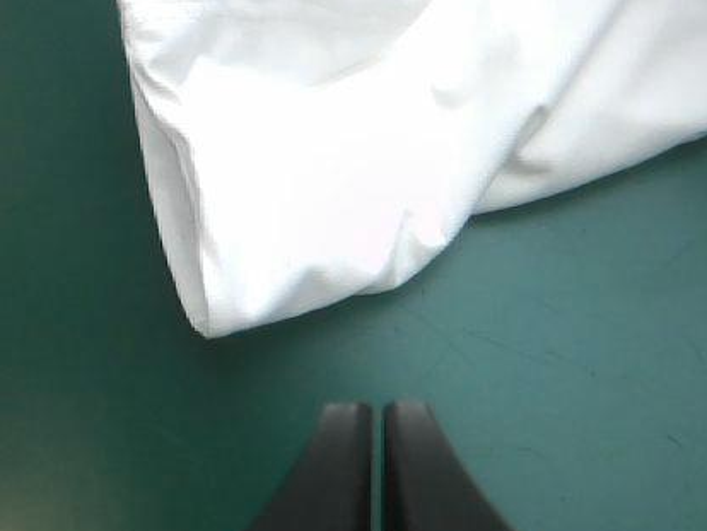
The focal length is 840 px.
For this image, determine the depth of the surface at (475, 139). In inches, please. 13.6 in
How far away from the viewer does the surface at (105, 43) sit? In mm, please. 388 mm
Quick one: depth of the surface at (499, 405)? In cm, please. 35.5 cm
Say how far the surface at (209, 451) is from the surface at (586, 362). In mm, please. 162 mm
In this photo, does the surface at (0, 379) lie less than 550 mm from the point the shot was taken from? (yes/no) Yes
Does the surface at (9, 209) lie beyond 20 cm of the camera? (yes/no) Yes
